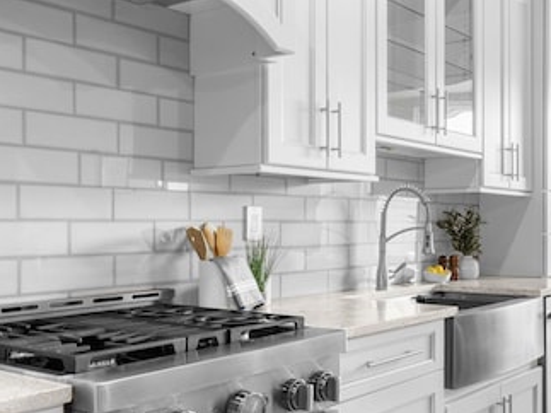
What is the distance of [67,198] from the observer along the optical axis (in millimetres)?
2247

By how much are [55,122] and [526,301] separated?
1.98m

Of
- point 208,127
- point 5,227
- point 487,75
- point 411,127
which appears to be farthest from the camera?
point 487,75

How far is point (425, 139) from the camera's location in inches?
124

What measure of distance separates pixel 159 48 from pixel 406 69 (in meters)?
1.05

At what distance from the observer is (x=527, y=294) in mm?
3228

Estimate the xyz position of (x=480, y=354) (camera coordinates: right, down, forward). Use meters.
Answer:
(0.74, 0.53, 2.71)

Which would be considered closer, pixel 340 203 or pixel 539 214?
pixel 340 203

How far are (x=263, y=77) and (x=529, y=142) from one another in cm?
217

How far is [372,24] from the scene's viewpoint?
9.33 ft

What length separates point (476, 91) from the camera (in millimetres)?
3561

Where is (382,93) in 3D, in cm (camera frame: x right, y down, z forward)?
(40, -42, 289)

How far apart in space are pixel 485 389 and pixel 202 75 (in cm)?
154

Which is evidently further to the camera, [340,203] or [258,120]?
[340,203]

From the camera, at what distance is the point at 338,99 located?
2666mm

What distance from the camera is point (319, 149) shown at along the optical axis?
2.59m

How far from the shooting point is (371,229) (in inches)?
133

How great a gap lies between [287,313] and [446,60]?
4.84 ft

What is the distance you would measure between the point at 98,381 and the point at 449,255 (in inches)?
110

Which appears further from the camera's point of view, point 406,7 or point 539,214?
point 539,214

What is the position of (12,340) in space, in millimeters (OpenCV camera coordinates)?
(-581, 300, 1772)

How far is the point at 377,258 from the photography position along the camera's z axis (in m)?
3.40

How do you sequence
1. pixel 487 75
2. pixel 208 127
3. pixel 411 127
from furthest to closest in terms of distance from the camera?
pixel 487 75 > pixel 411 127 > pixel 208 127
